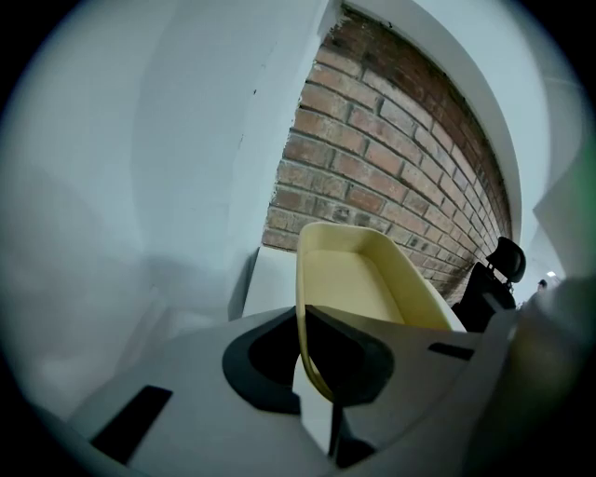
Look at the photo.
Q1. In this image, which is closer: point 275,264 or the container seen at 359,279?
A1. The container seen at 359,279

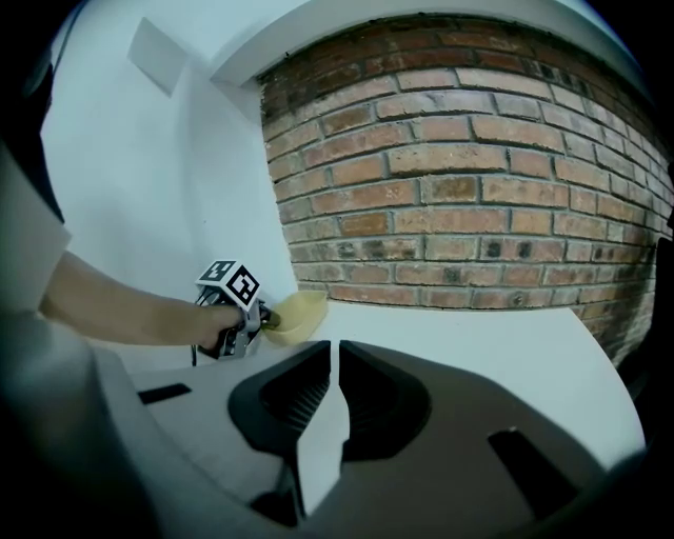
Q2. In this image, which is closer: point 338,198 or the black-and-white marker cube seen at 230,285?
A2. The black-and-white marker cube seen at 230,285

